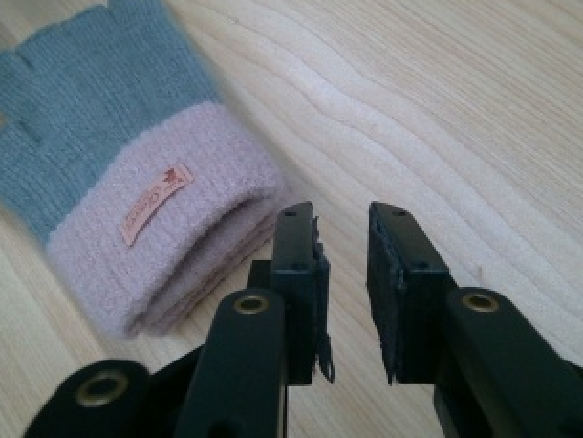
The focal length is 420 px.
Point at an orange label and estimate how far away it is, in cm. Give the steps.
Position in the image: (176, 176)
Edges: (122, 234), (184, 169)
Size in pixels = √((184 − 122)² + (234 − 169)²) = 90 px
True size ≈ 3.0 cm
Depth = focal length × true size ÷ size in pixels = 420 × 3.0 ÷ 90 = 14.0 cm
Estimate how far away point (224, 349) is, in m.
0.059
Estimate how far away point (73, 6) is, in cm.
22.3
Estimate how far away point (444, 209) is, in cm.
17.0
